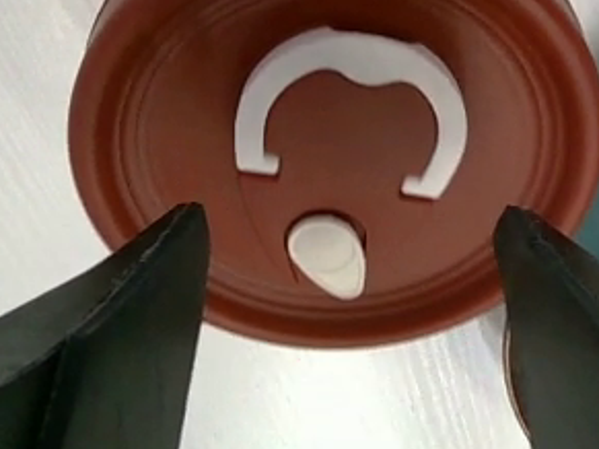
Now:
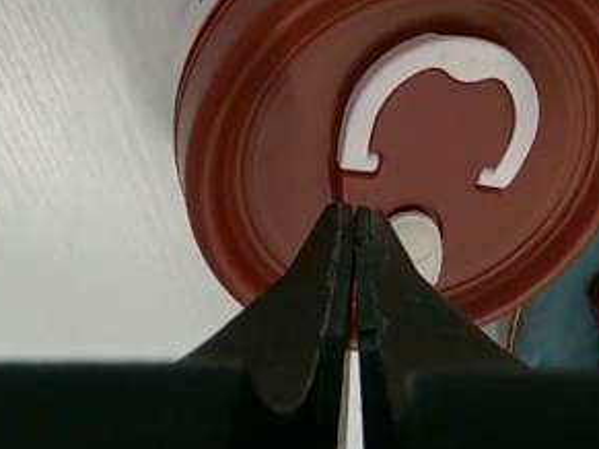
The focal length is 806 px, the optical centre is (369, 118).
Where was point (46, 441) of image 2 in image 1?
on the gripper
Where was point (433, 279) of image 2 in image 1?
on the gripper
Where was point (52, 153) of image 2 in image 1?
[24, 115]
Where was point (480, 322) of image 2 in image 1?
on the gripper
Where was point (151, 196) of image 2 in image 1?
hidden
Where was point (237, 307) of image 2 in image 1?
on the gripper
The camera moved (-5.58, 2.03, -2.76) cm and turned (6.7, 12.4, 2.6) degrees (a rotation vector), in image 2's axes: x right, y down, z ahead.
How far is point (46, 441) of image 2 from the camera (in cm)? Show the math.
Same point in image 1: it moves with the camera, so can't triangulate
Depth by eye ≈ 3.2 cm
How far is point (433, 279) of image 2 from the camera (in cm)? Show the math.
Same point in image 1: it moves with the camera, so can't triangulate
Depth by eye ≈ 10.2 cm
